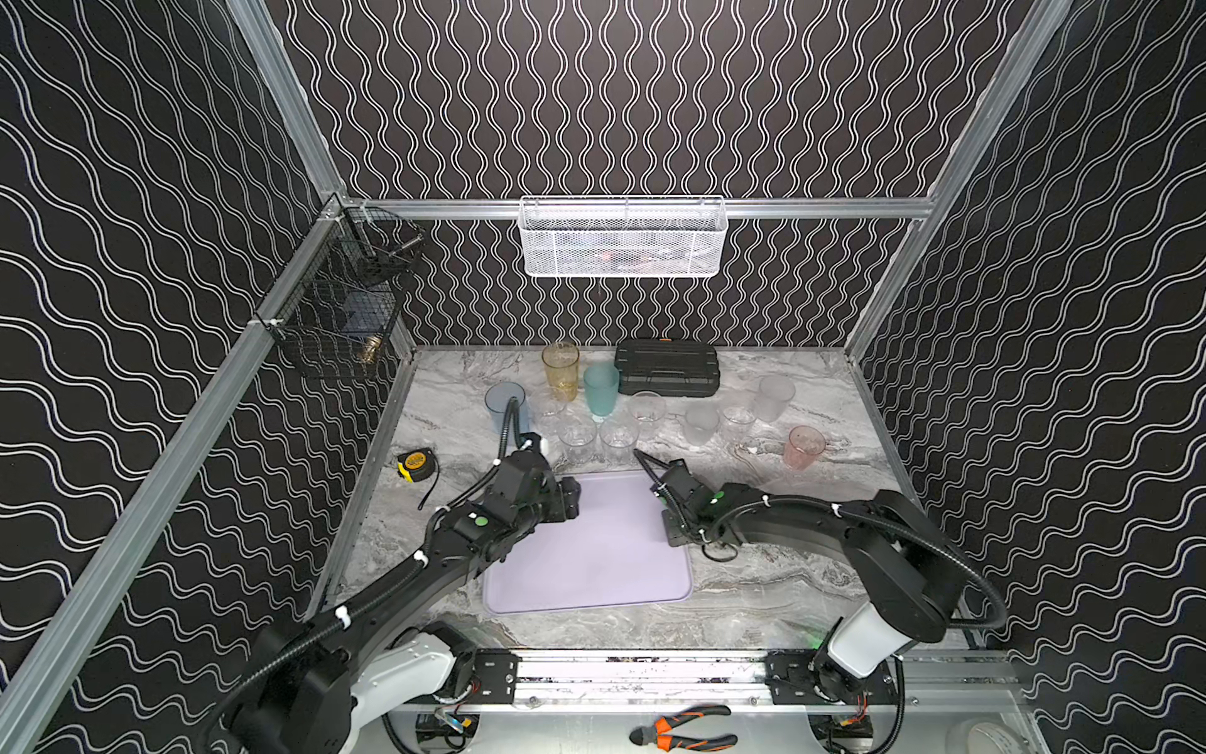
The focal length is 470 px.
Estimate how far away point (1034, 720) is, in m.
0.728
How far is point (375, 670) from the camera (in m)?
0.529
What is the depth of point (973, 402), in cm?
84.5
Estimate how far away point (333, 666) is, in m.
0.408
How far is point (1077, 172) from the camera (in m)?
0.661
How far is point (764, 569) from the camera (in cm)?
87.3
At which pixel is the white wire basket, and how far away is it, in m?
(607, 237), 0.615 m
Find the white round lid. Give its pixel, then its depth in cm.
(978, 736), 71.4 cm
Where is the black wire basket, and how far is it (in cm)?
(335, 307), 95.2 cm
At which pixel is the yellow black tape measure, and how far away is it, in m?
(414, 464), 0.978 m
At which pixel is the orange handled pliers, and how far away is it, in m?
(659, 733), 0.701 m
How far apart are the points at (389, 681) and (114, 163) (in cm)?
64.7
